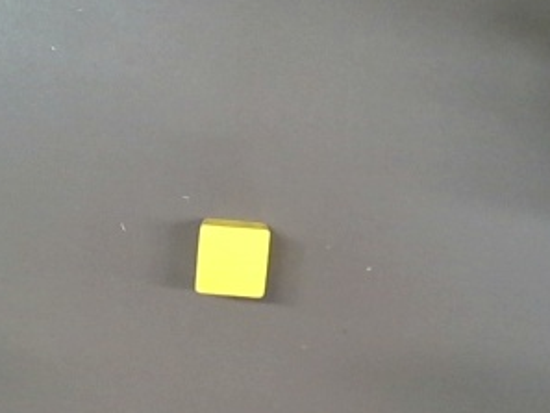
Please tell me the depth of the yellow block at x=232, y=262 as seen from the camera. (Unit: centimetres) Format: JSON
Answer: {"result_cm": 50.9}
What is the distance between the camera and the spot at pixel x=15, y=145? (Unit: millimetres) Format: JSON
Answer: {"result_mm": 544}
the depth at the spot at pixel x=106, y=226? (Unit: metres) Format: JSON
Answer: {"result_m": 0.551}
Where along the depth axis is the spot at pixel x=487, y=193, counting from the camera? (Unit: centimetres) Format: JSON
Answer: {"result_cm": 55.9}
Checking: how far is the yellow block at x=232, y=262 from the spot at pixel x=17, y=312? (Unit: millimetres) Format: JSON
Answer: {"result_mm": 186}
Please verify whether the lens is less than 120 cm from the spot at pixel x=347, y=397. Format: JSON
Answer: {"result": true}
